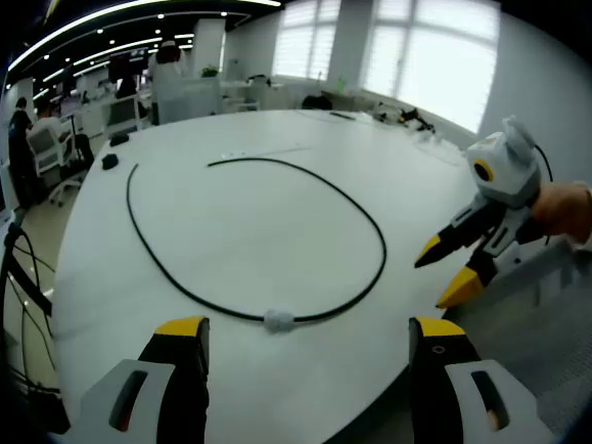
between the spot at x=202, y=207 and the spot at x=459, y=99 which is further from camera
the spot at x=459, y=99

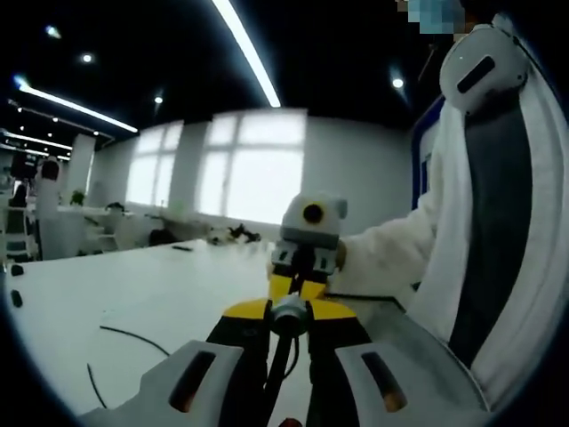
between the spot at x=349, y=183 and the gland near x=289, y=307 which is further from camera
the spot at x=349, y=183

